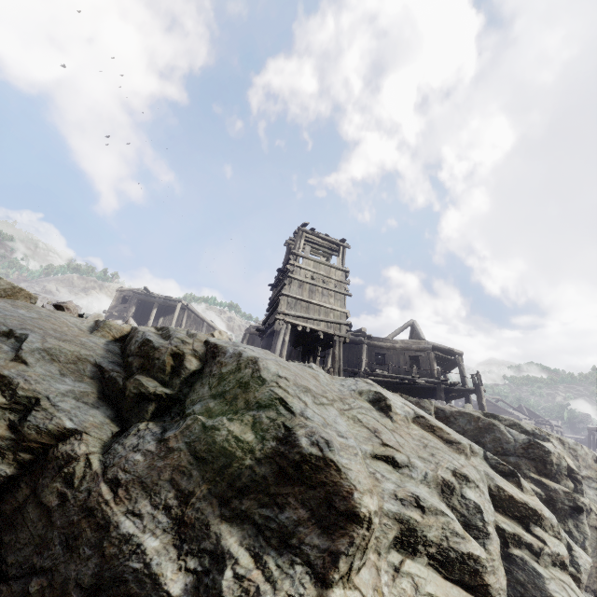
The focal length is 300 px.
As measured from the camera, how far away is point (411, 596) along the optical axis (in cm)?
358

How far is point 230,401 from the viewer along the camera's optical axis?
4.35m

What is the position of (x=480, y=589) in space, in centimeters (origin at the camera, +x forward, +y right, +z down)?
(429, 262, 418)

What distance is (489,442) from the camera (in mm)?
8547

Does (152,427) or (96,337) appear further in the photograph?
(96,337)

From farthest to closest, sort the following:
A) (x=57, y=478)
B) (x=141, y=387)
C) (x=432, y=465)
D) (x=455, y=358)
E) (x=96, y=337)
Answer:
(x=455, y=358) > (x=96, y=337) > (x=432, y=465) > (x=141, y=387) > (x=57, y=478)

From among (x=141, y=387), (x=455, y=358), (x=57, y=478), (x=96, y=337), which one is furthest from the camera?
(x=455, y=358)

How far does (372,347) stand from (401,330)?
4.94m

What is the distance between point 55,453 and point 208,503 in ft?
7.74

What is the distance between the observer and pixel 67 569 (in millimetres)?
3305

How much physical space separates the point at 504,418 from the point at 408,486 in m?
6.76

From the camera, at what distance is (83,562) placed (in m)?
3.25

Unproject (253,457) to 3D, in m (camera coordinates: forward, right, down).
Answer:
(3.53, -0.54, 1.88)

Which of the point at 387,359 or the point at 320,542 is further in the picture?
the point at 387,359

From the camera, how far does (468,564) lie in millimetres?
4223

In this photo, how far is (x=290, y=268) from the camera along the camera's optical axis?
49.3 feet

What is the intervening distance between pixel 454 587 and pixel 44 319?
8.33m

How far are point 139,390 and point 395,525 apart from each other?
424 centimetres

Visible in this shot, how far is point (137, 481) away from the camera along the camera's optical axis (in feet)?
11.8

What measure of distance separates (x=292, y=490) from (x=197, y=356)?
281 cm

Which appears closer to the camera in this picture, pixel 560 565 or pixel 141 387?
pixel 141 387

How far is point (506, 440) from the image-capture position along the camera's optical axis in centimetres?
842

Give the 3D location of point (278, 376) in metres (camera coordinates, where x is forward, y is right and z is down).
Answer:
(4.43, -0.30, 1.16)
